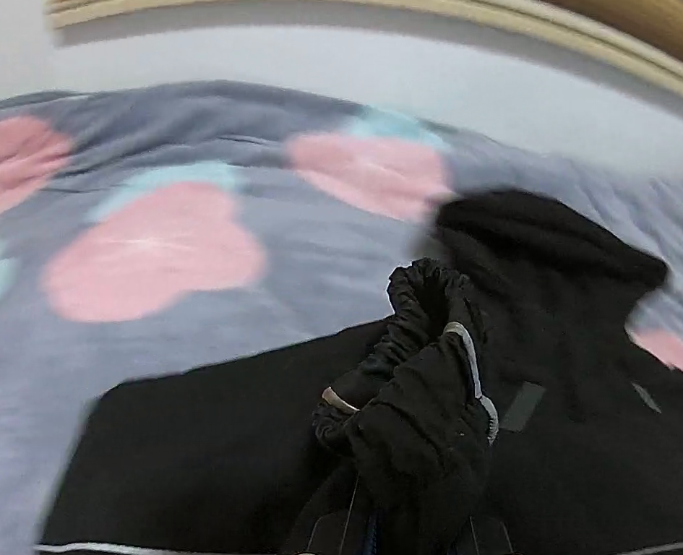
Give me the range from the camera to pixel (661,140). [mm] Tell me briefly. -> Somewhere near 655 millimeters.
Could you figure out which of pixel (606,108) and pixel (602,364) is farther away? Tell me briefly. -> Pixel (606,108), it's more distant.
Which sits further from the lens, pixel (212,96) or pixel (591,492)? Tell me briefly. -> Pixel (212,96) is farther.
What's the camera's distance to pixel (259,91)? [mm] Tell me briefly. -> It's 622 millimeters away.
